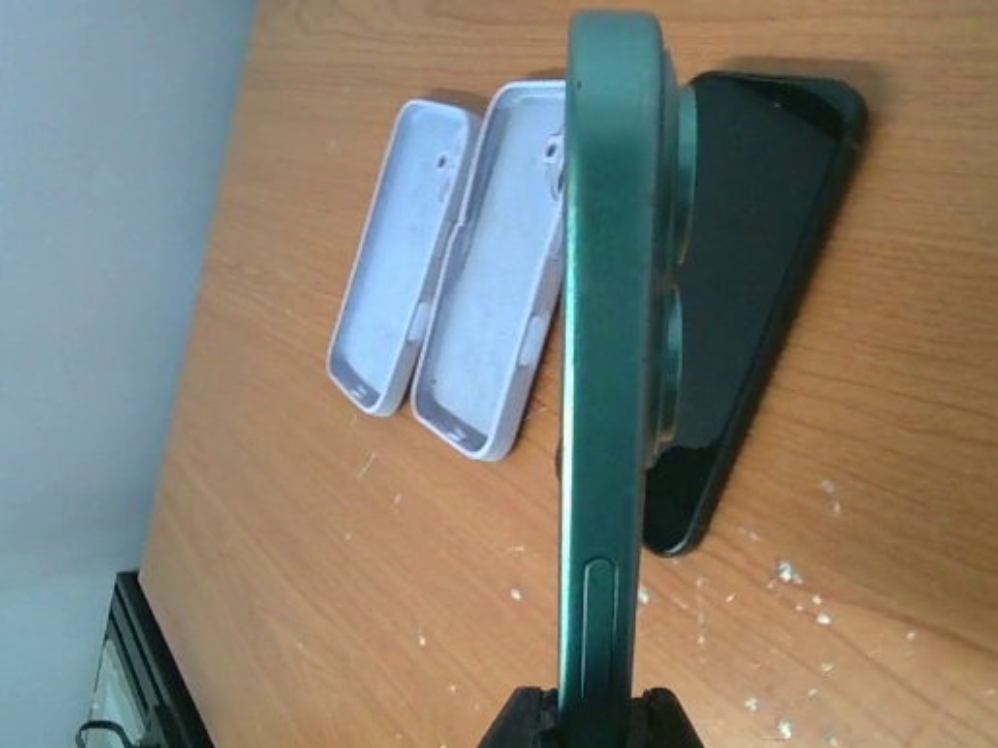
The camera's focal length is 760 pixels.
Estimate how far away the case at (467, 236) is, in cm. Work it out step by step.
Actual size ≈ 14.9 cm
Opposite edges: (416, 415), (511, 84)
Size in the image = √((511 − 416)² + (415 − 84)²) = 344 px
Depth = focal length × actual size / size in the image = 760 × 14.9 / 344 = 32.9 cm
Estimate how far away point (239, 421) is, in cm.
55.0
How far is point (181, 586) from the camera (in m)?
0.620
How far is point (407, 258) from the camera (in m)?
0.382
